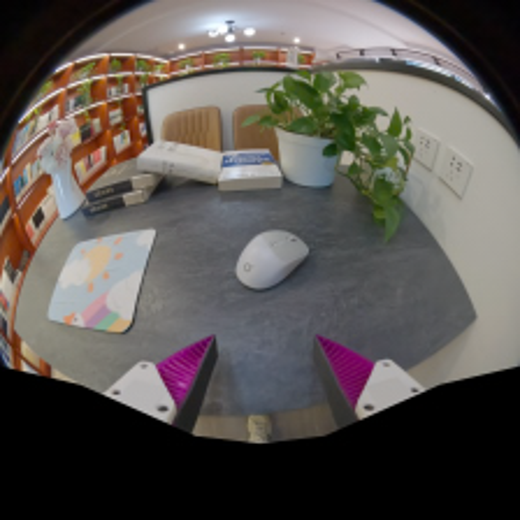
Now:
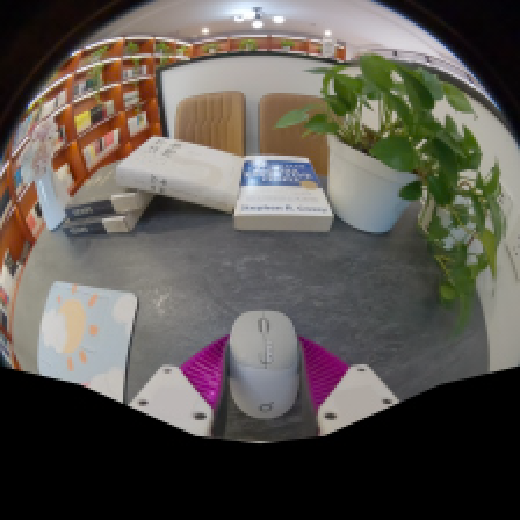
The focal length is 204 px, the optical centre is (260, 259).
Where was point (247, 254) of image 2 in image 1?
[227, 202]
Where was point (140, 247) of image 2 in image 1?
[154, 208]
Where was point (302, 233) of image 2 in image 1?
[263, 190]
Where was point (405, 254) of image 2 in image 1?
[341, 197]
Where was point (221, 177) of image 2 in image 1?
[208, 162]
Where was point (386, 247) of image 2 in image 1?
[325, 194]
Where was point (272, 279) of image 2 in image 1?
[244, 211]
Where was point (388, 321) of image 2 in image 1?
[326, 228]
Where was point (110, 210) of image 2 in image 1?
[129, 188]
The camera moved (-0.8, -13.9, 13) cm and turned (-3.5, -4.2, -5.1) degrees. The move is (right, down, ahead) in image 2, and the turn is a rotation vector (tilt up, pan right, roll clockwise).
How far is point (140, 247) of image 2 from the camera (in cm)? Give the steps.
Match in image 1: (154, 208)
Lens distortion: too large to triangulate
Depth by eye ≈ 27.4 cm
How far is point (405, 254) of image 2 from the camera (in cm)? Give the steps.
Match in image 1: (341, 197)
Lens distortion: too large to triangulate
Depth by eye ≈ 26.8 cm
